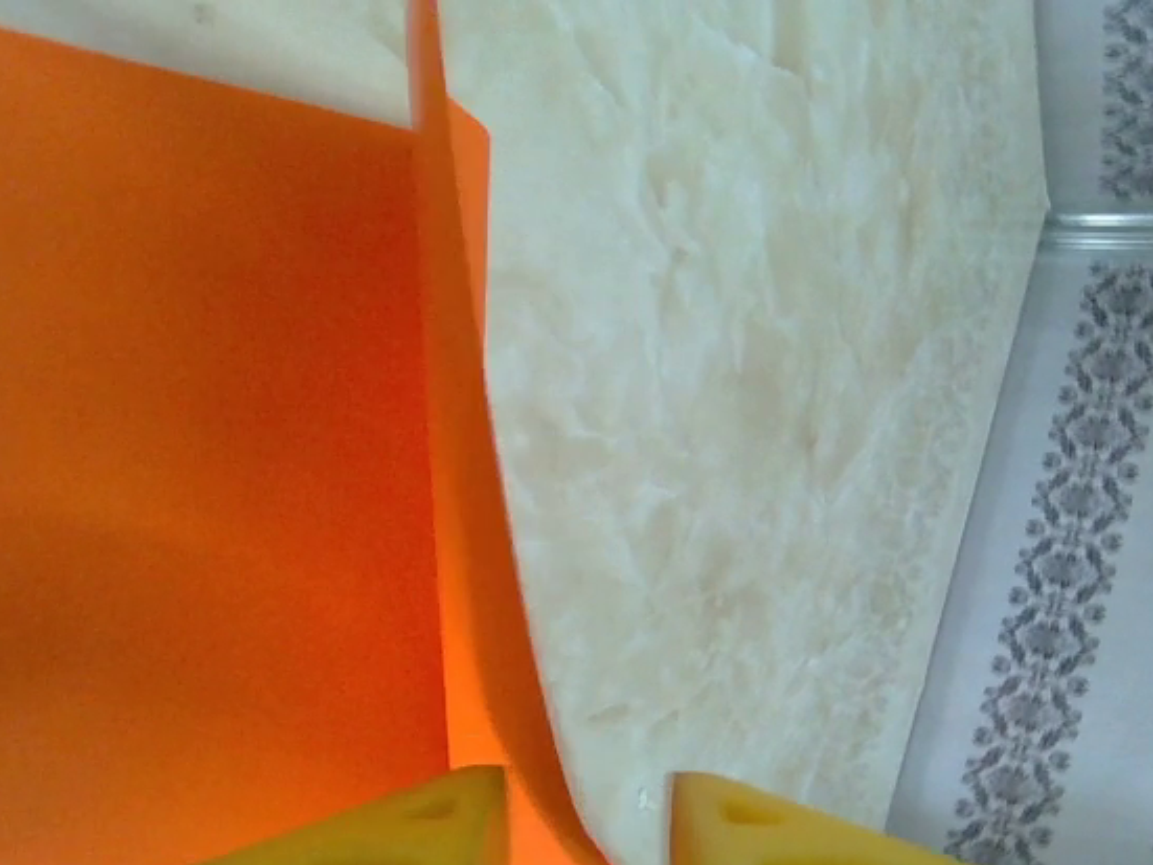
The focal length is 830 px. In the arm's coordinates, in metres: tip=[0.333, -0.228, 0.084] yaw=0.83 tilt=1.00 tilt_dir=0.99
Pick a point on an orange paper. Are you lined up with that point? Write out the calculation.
Orange paper: at (222, 623)
Spot straight below the gripper: (256, 662)
Offset right in the image ≈ -0.003 m
Offset up in the image ≈ 0.008 m
Image right, in the arm's axes = (cos(yaw), sin(yaw)) = (cos(0.83), sin(0.83)) = (0.675, 0.738)
Image up, in the arm's axes = (-sin(yaw), cos(yaw)) = (-0.738, 0.675)
Move = offset right × image right + offset up × image up = -0.003 × (0.675, 0.738) + 0.008 × (-0.738, 0.675) = (-0.008, 0.003) m
Target = tip + move = (0.333, -0.228) + (-0.008, 0.003) = (0.325, -0.225) m
Length of the move = √((-0.008)² + 0.003²) = 0.009 m
Lined up (within 0.02 m)? 0.009 < 0.02, so yes
